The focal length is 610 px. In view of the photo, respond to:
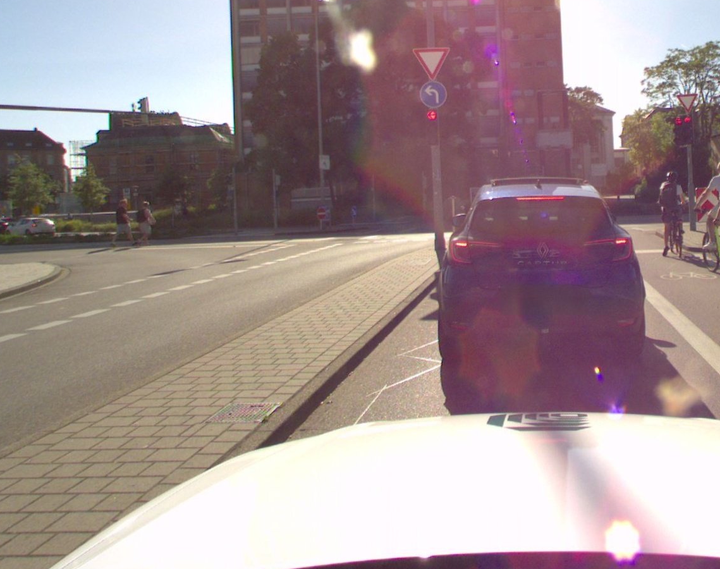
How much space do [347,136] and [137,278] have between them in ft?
123

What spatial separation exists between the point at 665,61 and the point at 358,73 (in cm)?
3374

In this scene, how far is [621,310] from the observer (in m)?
4.70

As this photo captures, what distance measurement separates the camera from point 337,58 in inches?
2099

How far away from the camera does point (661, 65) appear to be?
5772 centimetres

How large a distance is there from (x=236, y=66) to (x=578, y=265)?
84841mm

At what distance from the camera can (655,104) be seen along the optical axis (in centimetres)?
6122

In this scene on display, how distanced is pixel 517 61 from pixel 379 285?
73153mm

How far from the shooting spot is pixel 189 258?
1906 cm

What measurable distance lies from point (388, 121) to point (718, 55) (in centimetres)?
3546

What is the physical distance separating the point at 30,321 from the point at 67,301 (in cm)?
194

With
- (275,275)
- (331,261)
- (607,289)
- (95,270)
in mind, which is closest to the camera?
(607,289)

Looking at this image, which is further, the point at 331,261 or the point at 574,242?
the point at 331,261

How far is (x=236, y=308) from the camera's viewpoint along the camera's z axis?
9.16 metres

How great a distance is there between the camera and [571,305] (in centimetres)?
476

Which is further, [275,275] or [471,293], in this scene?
[275,275]

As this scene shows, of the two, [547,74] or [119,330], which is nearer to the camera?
[119,330]

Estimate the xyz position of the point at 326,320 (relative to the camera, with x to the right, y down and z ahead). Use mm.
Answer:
(-285, 361, 7014)

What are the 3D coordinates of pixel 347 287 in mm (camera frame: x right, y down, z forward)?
(-98, 26, 9212)

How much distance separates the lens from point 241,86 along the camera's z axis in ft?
275

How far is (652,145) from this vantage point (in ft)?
219

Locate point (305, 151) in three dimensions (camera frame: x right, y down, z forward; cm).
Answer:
(-434, -1125, 5466)

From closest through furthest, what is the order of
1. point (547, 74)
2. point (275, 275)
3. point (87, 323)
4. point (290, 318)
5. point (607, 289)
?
point (607, 289) < point (290, 318) < point (87, 323) < point (275, 275) < point (547, 74)
